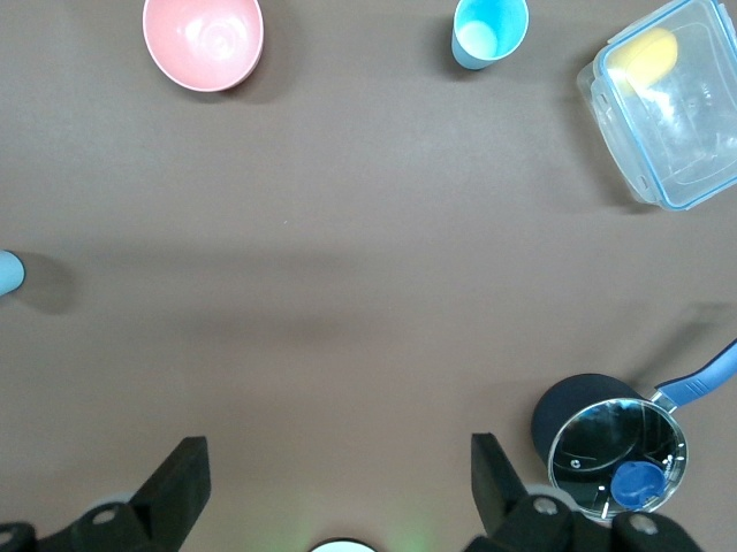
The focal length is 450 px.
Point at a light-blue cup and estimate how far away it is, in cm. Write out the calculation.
Position in the image: (12, 267)
Opposite edges: (12, 254), (12, 290)
Span in the image = 290 - 254 = 36 px
True span ≈ 4.7 cm
Depth = focal length × true span / span in the image = 450 × 4.7 / 36 = 58.8 cm
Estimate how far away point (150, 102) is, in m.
0.557
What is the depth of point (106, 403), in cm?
64.1
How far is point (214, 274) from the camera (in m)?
0.600
